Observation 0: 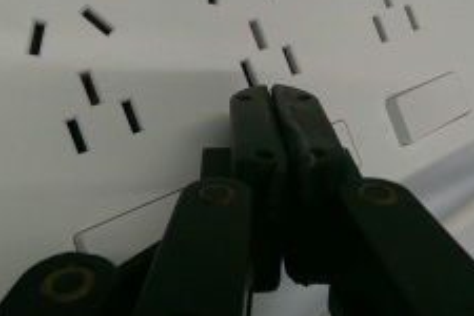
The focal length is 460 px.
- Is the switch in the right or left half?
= right
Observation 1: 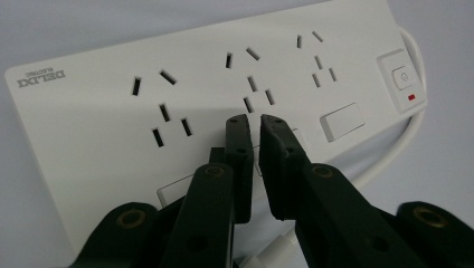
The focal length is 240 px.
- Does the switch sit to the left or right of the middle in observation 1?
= right
